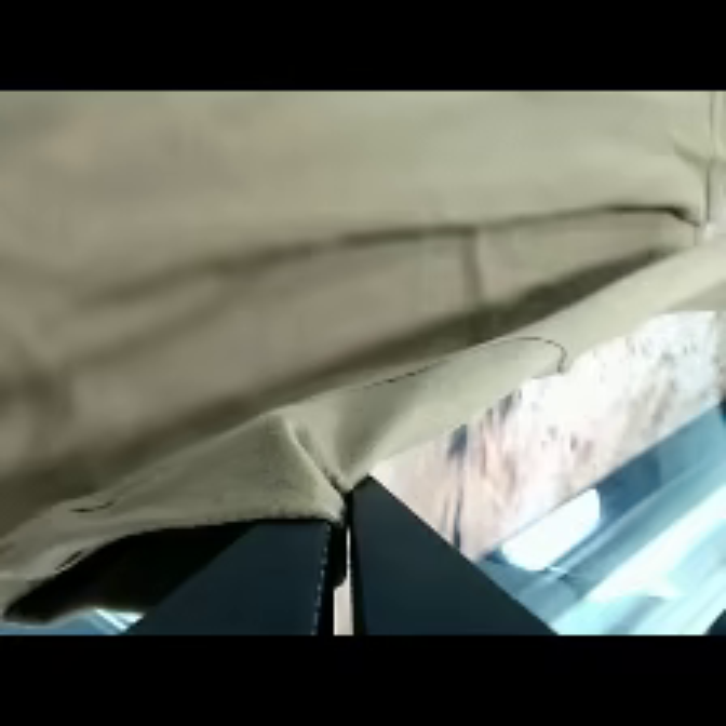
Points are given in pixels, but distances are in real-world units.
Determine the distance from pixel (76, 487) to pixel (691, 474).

579 mm.

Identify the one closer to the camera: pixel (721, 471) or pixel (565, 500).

Pixel (565, 500).

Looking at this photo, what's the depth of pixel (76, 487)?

322 mm.

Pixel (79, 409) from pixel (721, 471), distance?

636 mm.

